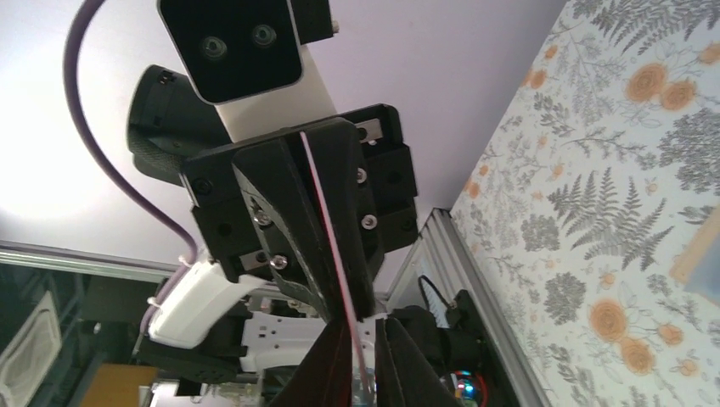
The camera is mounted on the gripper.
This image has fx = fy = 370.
Between the spot at pixel column 199, row 35 and the spot at pixel column 168, row 61, the more distant from the lens is the spot at pixel column 168, row 61.
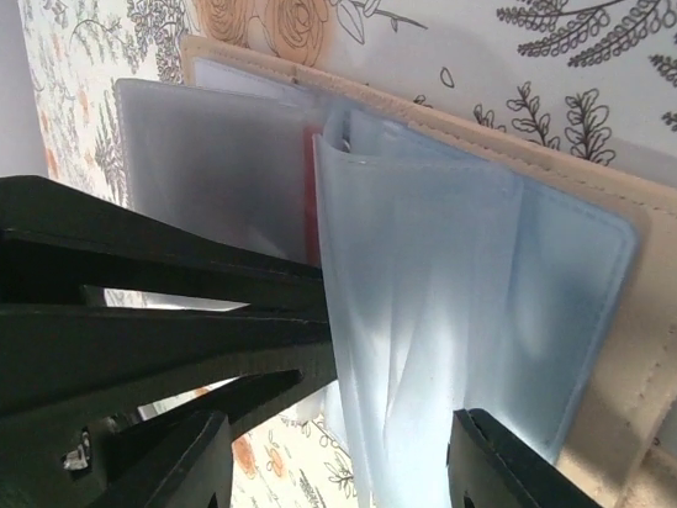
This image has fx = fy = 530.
Between the spot at pixel column 299, row 99 and the spot at pixel column 355, row 208, the more distant from the lens is the spot at pixel column 299, row 99.
